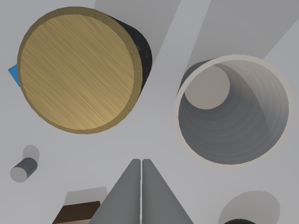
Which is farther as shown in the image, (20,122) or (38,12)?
(20,122)

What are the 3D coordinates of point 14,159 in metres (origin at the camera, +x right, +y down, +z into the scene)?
(-0.145, 0.050, 0.284)

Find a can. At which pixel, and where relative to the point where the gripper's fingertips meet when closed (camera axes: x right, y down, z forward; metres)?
(83, 69), offset (-0.030, -0.045, 0.028)

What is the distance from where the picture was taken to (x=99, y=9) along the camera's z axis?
9.46 inches

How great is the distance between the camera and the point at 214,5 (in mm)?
234

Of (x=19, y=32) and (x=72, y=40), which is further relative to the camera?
(x=19, y=32)

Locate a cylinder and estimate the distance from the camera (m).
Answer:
(23, 170), 0.261 m

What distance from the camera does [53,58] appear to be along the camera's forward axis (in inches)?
5.18

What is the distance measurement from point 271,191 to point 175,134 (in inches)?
4.65

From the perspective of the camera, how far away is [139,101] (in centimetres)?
26.0

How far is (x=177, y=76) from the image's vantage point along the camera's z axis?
25.2 cm

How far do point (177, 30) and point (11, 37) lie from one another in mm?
157

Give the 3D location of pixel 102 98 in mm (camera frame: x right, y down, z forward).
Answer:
(-24, -7, 135)

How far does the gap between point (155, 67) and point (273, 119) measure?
120mm

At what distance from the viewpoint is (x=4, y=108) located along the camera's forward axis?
27.0 cm

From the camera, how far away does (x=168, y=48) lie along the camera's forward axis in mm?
246

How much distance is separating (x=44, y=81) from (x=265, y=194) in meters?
0.25

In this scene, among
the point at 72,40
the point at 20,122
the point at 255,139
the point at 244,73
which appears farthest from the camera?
the point at 20,122

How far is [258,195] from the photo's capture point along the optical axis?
0.917 feet
